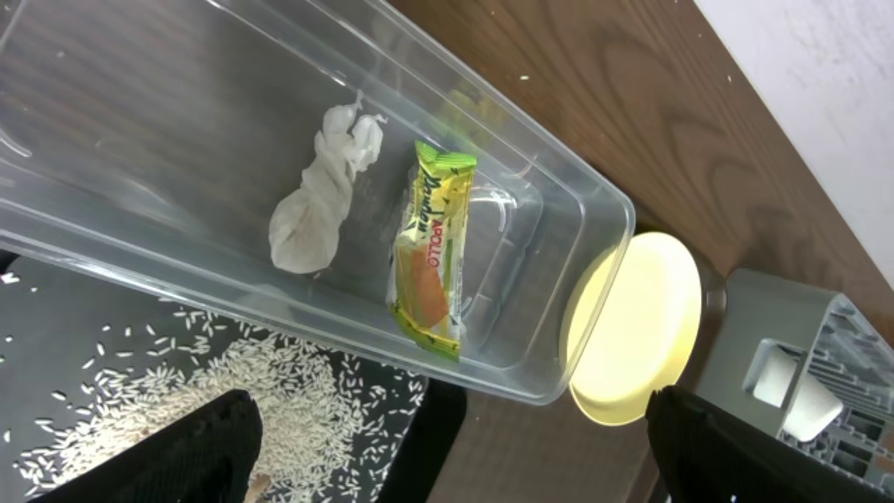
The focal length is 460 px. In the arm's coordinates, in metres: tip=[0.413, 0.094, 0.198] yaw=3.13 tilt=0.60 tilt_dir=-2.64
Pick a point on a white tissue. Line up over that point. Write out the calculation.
White tissue: at (312, 211)
Going straight down, the gripper lands at: (281, 265)
Error right in the image: about 0.018 m
Error up in the image: about 0.028 m
Image right, in the arm's axes = (cos(yaw), sin(yaw)) = (cos(3.13), sin(3.13)) = (-1.000, 0.012)
Image up, in the arm's axes = (-sin(yaw), cos(yaw)) = (-0.012, -1.000)
Move = error right * image right + error up * image up = 0.018 * (-1.000, 0.012) + 0.028 * (-0.012, -1.000) = (-0.018, -0.028) m
Goal = tip + move = (0.413, 0.094) + (-0.018, -0.028) = (0.395, 0.066) m
Distance to move = sqrt((-0.018)^2 + (-0.028)^2) = 0.033 m
Lined up before moving (within 0.02 m)? 0.033 >= 0.02, so no
